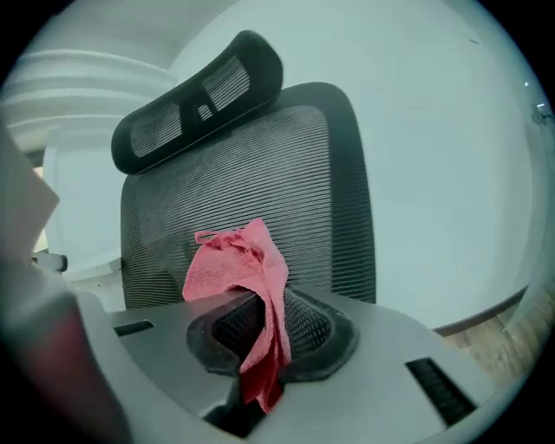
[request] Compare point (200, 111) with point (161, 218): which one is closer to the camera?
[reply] point (200, 111)
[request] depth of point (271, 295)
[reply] 9.7 cm
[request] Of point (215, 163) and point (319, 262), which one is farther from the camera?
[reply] point (215, 163)
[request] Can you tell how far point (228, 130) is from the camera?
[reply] 17.5 cm
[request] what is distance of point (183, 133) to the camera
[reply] 17.0 cm
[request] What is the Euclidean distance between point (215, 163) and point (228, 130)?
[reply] 5.8 cm
